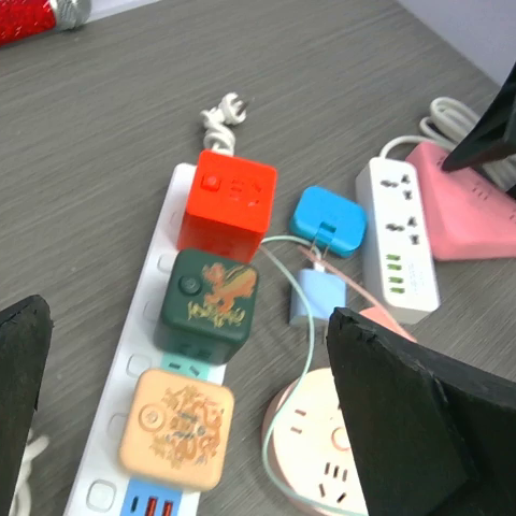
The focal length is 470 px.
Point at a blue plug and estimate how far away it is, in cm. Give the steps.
Pixel: (330, 217)
Edges: (296, 205), (363, 237)
Size in the image = √((363 - 296)² + (237 - 205)²) = 74 px
Actual size ≈ 6.6 cm
Depth = focal length × actual size / size in the image = 470 × 6.6 / 74 = 41.9 cm
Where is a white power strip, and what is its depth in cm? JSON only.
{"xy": [399, 274], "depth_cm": 39.3}
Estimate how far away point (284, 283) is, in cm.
40.7
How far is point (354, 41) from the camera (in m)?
0.589
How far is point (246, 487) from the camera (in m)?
0.325
